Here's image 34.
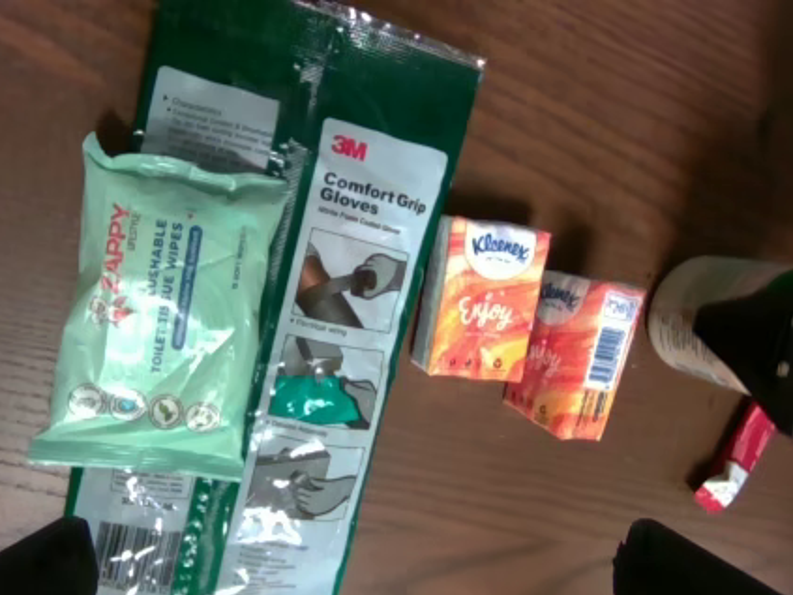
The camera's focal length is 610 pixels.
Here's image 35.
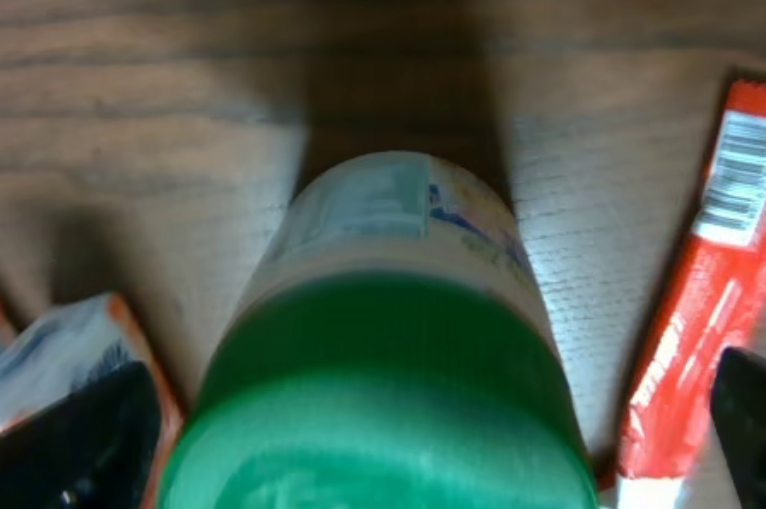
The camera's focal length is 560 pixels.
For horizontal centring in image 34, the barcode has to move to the right.
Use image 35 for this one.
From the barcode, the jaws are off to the left as seen in the photo.
